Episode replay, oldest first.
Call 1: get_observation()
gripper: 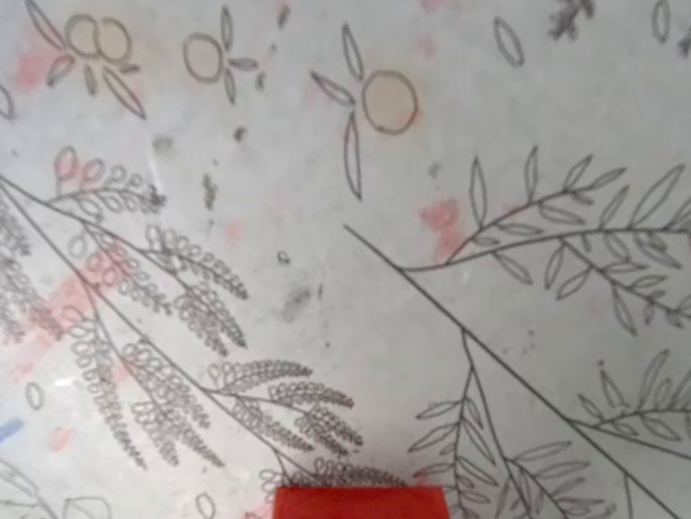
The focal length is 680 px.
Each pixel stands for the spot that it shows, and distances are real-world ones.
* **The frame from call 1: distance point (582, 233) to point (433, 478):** 48 millimetres
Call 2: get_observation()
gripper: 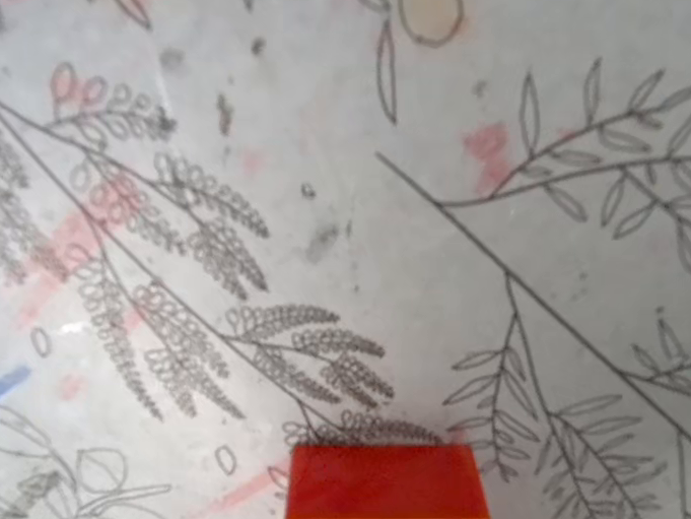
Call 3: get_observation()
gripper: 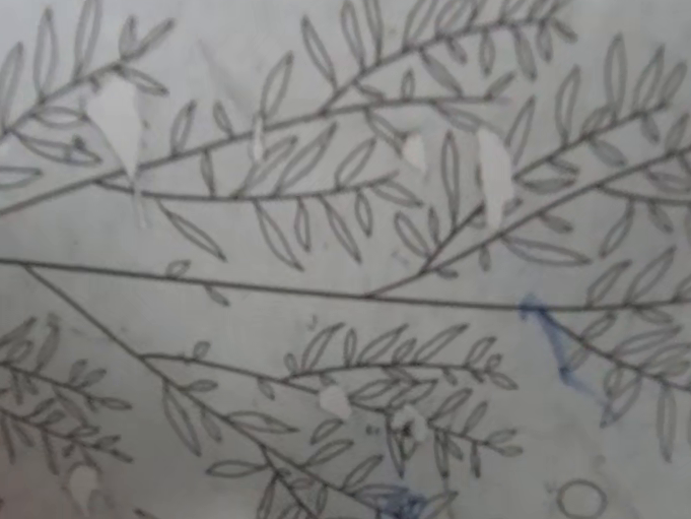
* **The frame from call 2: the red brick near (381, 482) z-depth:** 105 millimetres
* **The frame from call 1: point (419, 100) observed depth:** 108 millimetres
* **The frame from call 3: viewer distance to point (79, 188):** 89 millimetres
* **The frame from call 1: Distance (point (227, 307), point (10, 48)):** 46 millimetres
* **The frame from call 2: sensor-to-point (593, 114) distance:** 99 millimetres
